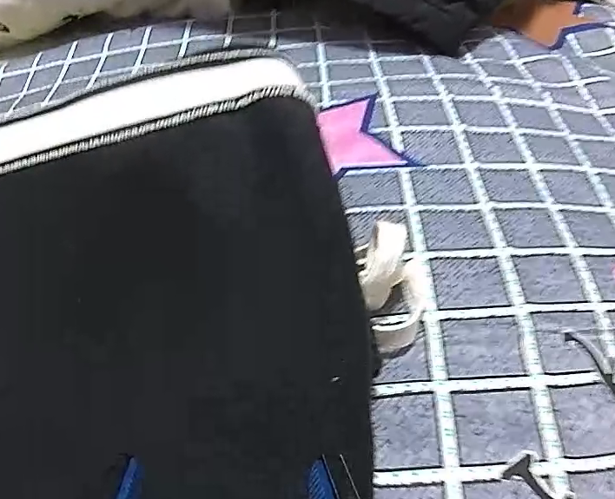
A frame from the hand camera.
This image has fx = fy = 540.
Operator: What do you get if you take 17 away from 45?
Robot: 28
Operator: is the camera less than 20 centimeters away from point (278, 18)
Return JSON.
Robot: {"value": false}
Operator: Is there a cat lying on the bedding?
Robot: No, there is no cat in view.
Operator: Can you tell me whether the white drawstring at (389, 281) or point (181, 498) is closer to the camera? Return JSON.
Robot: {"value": "point (181, 498)"}
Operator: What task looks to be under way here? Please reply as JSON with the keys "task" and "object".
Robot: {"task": "handling or folding cloth", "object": "black fabric item with a white stripe"}
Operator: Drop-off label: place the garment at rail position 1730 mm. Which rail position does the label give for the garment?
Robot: 1730 mm
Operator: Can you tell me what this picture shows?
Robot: A piece of black fabric with a white stripe along its edge lies on a grey checked cloth decorated with colourful star shapes, with blue-tipped gripper fingers at the bottom.
